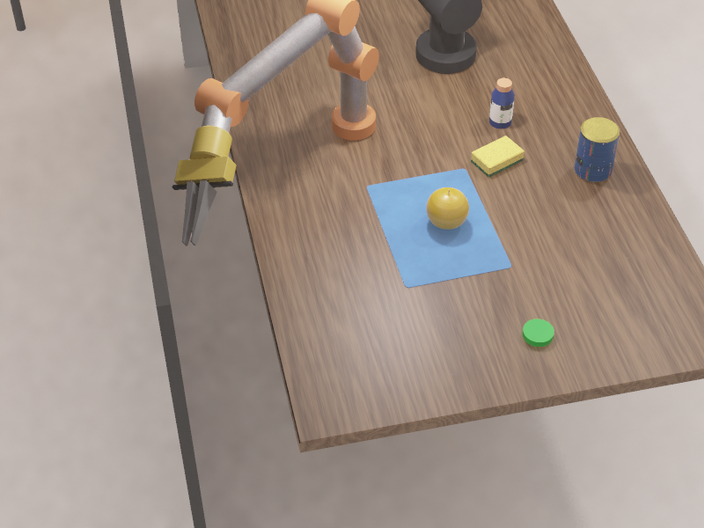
Which is the more faraway one, the cap at (x=538, y=333) or the bottle at (x=502, y=105)?
The bottle.
what depth is the sponge at (x=497, y=156) at
Approx. 2.52 meters.
Compute the depth of the surface at (x=434, y=55) in camera coordinates.
Approx. 2.73 meters.
From the viewpoint of this shot, is the can at (x=597, y=150) under 1 meter away?
No.
Is the surface at (x=472, y=396) nearer the camera than the surface at (x=617, y=396), or is it the reverse?
The surface at (x=472, y=396).
Give the 3D distance separating the can at (x=597, y=150) and the sponge at (x=497, y=156).
Approx. 0.20 meters.
